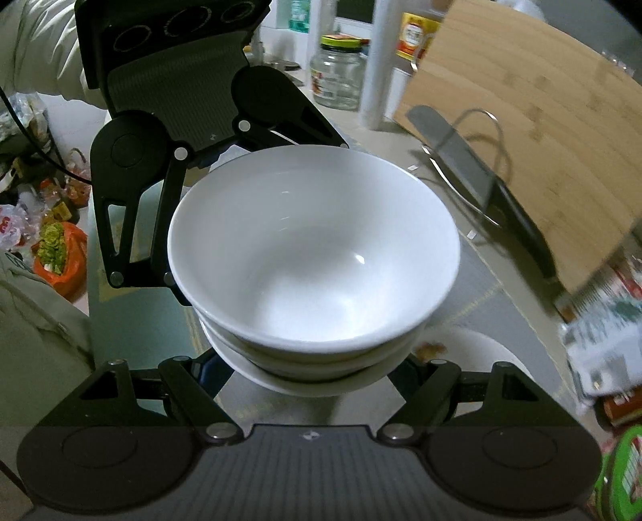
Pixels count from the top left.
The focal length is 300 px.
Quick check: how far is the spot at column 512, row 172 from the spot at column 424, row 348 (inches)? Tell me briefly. My estimate is 8.9 inches.
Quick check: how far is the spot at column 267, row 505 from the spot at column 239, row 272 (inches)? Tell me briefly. My estimate is 3.7 inches.
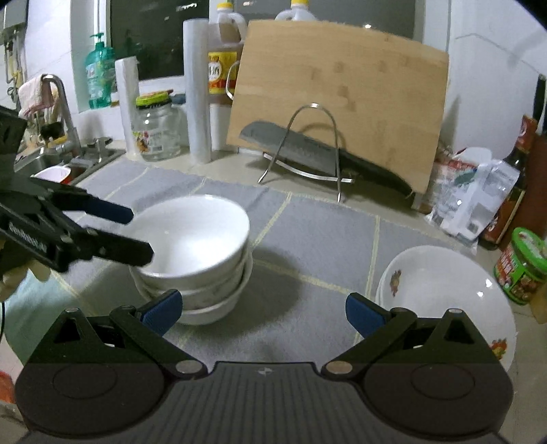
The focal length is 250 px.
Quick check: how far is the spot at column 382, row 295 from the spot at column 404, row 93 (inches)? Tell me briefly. My estimate is 12.2 inches.
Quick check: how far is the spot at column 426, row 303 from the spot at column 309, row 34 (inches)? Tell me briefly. My estimate is 17.0 inches.
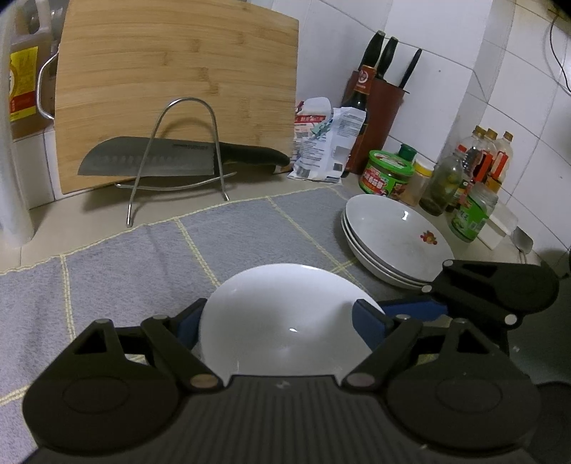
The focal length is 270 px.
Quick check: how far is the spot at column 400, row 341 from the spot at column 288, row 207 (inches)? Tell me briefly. My estimate is 13.6 inches.
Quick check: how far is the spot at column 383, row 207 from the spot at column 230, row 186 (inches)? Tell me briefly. My estimate is 9.8 inches.
